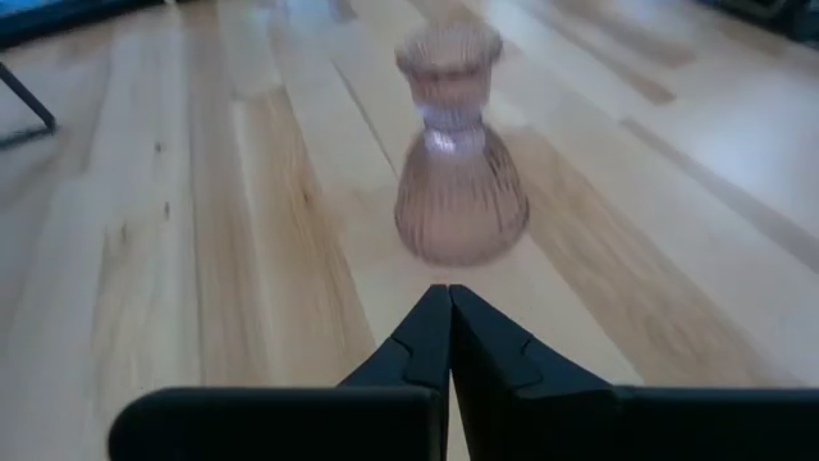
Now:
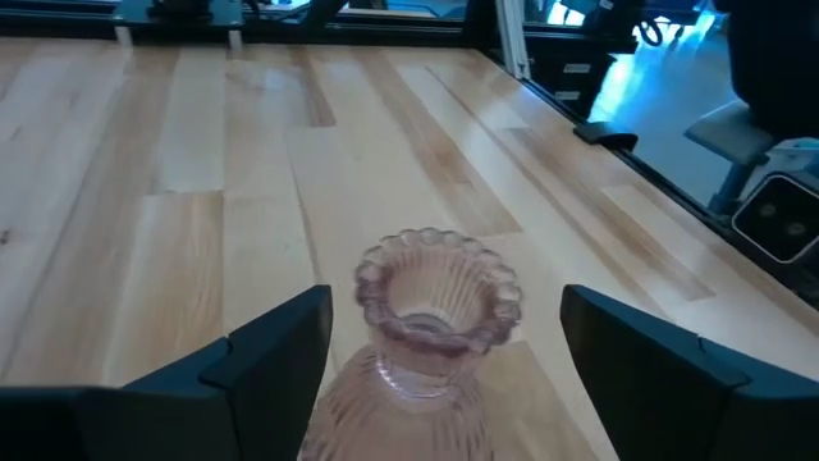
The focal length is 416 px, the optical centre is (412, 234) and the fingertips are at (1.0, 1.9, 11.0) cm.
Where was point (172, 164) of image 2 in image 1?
[240, 77]
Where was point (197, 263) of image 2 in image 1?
[282, 132]
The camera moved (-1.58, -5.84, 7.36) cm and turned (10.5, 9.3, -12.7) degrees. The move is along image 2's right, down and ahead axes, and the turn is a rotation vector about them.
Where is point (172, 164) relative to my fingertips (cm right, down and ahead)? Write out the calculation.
Same point in image 1: (240, 77)
Lens distortion: small
Corrected for the turn = (240, 77) rotated by (-10.5, -9.3, 12.7) degrees = (201, 109)
Disparity in y = 109 - 164 = -55 px
Pixels from centre = 109 - 234 = -125 px
Depth = (focal length × move down - pixels from centre × move ahead) / disparity = (416 × (-5.84) - (-125) × 7.36) / (-55) = (-2429.44 - (-920)) / (-55) = -1509.44 / (-55) = 27.4 cm
Right of the camera ≈ -15.9 cm
Down from the camera ≈ -4.7 cm
From the fingertips = (right, down, depth) - fingertips = (-15.9, -4.7, 27.4) - (1.0, 1.9, 11.0) = (-16.9, -6.6, 16.4) cm
Is that point where the fingertips would close? no
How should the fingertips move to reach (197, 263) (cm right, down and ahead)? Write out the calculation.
Same point in image 1: (282, 132)
Lens distortion: small
Corrected for the turn = (282, 132) rotated by (-10.5, -9.3, 12.7) degrees = (228, 172)
Disparity in y = 172 - 263 = -91 px
Pixels from centre = 172 - 234 = -62 px
Depth = (focal length × move down - pixels from centre × move ahead) / disparity = (416 × (-5.84) - (-62) × 7.36) / (-91) = (-2429.44 - (-456.32)) / (-91) = -1973.12 / (-91) = 21.7 cm
Right of the camera = (x - centre x) × depth / focal length = (197 - 412) × 21.7 / 416 = -11.2 cm
Down from the camera = (y - centre y) × depth / focal length = (263 - 234) × 21.7 / 416 = 1.5 cm
From the fingertips = (right, down, depth) - fingertips = (-11.2, 1.5, 21.7) - (1.0, 1.9, 11.0) = (-12.2, -0.4, 10.7) cm
Is that point where the fingertips would close? no
